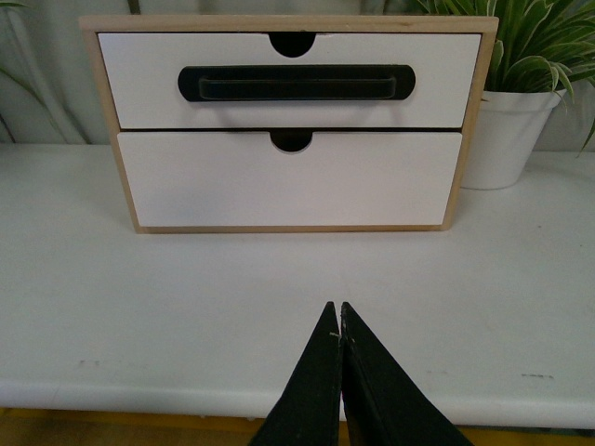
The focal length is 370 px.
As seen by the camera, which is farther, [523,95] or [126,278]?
[523,95]

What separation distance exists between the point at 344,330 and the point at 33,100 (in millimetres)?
736

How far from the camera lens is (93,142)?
2.133 ft

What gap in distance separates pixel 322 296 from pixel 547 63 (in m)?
0.33

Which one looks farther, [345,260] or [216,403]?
[345,260]

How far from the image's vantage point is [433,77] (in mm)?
318

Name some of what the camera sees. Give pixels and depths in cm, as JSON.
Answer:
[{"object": "drawer", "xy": [289, 82], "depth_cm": 29.7}]

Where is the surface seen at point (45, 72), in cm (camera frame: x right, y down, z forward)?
(-39.8, -24.5, 57.6)

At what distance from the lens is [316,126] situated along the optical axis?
338 mm

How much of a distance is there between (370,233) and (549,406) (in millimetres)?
217

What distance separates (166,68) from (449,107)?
250 millimetres

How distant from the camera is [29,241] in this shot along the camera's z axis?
400mm

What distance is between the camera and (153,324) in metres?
0.29

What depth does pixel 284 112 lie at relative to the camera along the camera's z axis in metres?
0.33

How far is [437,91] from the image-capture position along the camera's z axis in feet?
1.06

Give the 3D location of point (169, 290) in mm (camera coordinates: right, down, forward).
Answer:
(-114, 56, 329)

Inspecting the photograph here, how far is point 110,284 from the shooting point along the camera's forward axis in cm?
33.7
